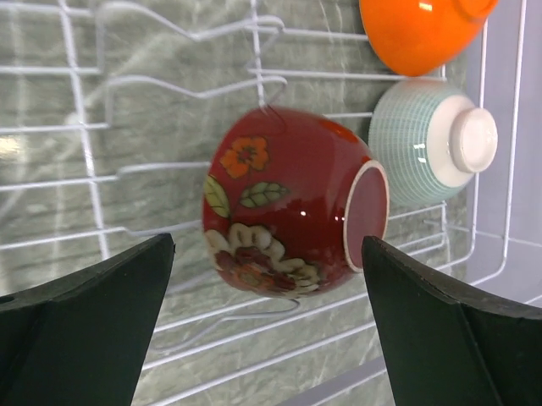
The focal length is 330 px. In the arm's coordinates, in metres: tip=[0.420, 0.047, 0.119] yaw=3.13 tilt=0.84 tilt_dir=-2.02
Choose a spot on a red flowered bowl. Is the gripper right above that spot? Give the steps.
Red flowered bowl: pixel (288, 203)
Going straight down, the gripper lands at: (262, 240)
Offset right in the image ≈ 0.011 m
Offset up in the image ≈ 0.017 m
Image right, in the arm's axes = (cos(yaw), sin(yaw)) = (cos(3.13), sin(3.13)) = (-1.000, 0.012)
Image up, in the arm's axes = (-sin(yaw), cos(yaw)) = (-0.012, -1.000)
Move = offset right · image right + offset up · image up = 0.011 · (-1.000, 0.012) + 0.017 · (-0.012, -1.000) = (-0.011, -0.017) m
Goal = tip + move = (0.420, 0.047) + (-0.011, -0.017) = (0.409, 0.030) m
Distance to move = √((-0.011)² + (-0.017)²) = 0.02025 m
Lined up (within 0.02 m)? 0.02025 ≥ 0.02, so no
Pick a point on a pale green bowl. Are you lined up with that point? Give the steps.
Pale green bowl: pixel (415, 144)
Going straight down, the gripper lands at: (262, 240)
Offset right in the image ≈ 0.145 m
Offset up in the image ≈ 0.047 m
Image right, in the arm's axes = (cos(yaw), sin(yaw)) = (cos(3.13), sin(3.13)) = (-1.000, 0.012)
Image up, in the arm's axes = (-sin(yaw), cos(yaw)) = (-0.012, -1.000)
Move = offset right · image right + offset up · image up = 0.145 · (-1.000, 0.012) + 0.047 · (-0.012, -1.000) = (-0.146, -0.045) m
Goal = tip + move = (0.420, 0.047) + (-0.146, -0.045) = (0.274, 0.002) m
Distance to move = √((-0.146)² + (-0.045)²) = 0.153 m
Lined up (within 0.02 m)? 0.153 ≥ 0.02, so no
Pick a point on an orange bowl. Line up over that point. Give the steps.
Orange bowl: pixel (415, 34)
Going straight down, the gripper lands at: (262, 240)
Offset right in the image ≈ 0.144 m
Offset up in the image ≈ 0.127 m
Image right, in the arm's axes = (cos(yaw), sin(yaw)) = (cos(3.13), sin(3.13)) = (-1.000, 0.012)
Image up, in the arm's axes = (-sin(yaw), cos(yaw)) = (-0.012, -1.000)
Move = offset right · image right + offset up · image up = 0.144 · (-1.000, 0.012) + 0.127 · (-0.012, -1.000) = (-0.146, -0.125) m
Goal = tip + move = (0.420, 0.047) + (-0.146, -0.125) = (0.274, -0.078) m
Distance to move = √((-0.146)² + (-0.125)²) = 0.192 m
Already lined up (within 0.02 m)? 0.192 ≥ 0.02, so no
